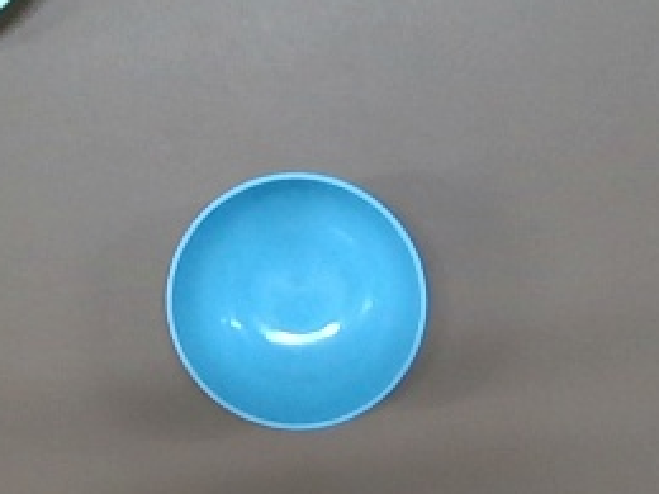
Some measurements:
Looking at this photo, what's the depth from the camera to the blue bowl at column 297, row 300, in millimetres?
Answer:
That's 546 millimetres.
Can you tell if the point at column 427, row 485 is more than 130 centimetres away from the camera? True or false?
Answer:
false
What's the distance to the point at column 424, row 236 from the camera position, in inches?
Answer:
Estimated at 22.0 inches.
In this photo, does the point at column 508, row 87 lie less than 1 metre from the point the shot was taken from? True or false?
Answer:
true
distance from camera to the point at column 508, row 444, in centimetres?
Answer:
Somewhere near 57.2 centimetres.
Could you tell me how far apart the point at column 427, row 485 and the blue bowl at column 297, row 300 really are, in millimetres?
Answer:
~137 millimetres
